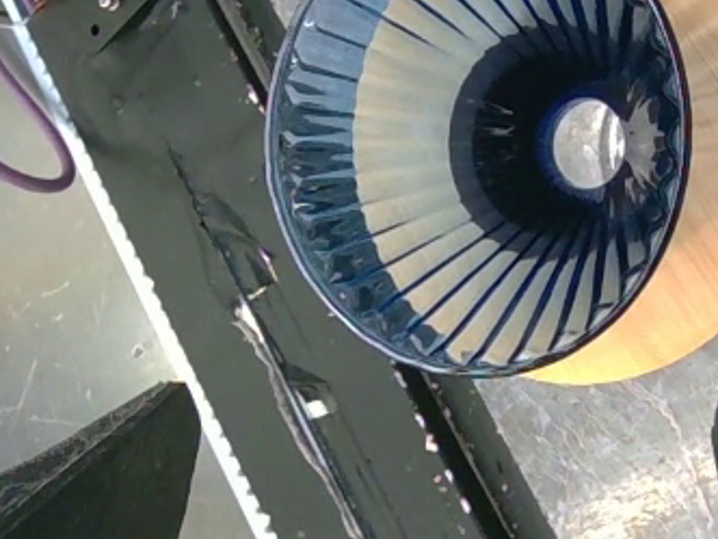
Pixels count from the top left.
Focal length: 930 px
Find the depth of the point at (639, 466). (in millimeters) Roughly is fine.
373 millimeters
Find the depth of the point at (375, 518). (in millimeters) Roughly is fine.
451 millimeters
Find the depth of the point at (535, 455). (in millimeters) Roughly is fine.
398 millimeters
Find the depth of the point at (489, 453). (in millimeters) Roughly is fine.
427 millimeters
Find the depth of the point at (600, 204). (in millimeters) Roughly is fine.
232 millimeters
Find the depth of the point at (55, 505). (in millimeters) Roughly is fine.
102 millimeters
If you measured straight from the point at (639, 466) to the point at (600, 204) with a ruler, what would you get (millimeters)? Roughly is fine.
180 millimeters
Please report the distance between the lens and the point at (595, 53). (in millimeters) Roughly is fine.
214 millimeters
